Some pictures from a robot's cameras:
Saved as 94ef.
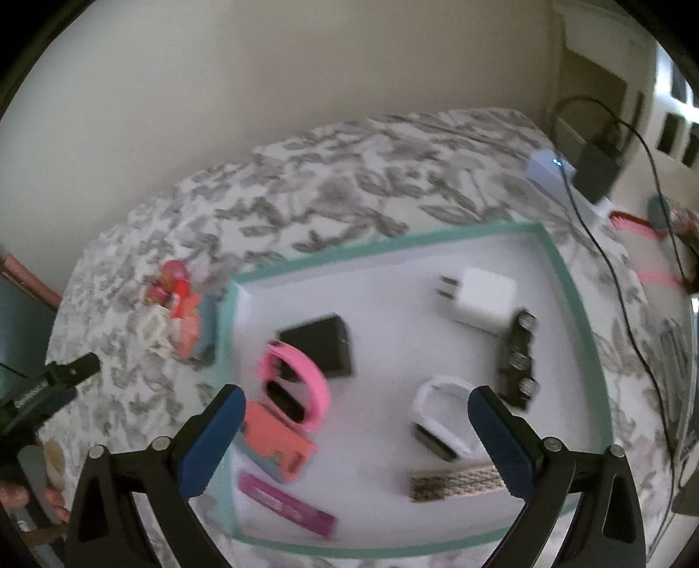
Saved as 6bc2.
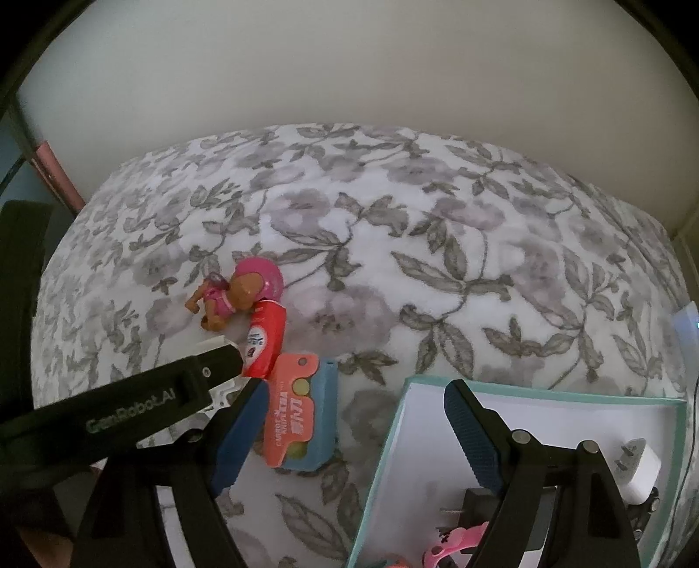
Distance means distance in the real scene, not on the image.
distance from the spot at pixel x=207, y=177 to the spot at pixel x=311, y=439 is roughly 13.9 inches
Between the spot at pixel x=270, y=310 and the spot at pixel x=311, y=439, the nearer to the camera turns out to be the spot at pixel x=311, y=439.
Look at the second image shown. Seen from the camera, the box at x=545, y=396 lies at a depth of 4.9 inches.
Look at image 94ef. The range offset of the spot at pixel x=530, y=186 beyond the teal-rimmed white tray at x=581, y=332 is 3.5 inches.
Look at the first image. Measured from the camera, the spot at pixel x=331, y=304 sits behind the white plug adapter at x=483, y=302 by 2.2 inches.
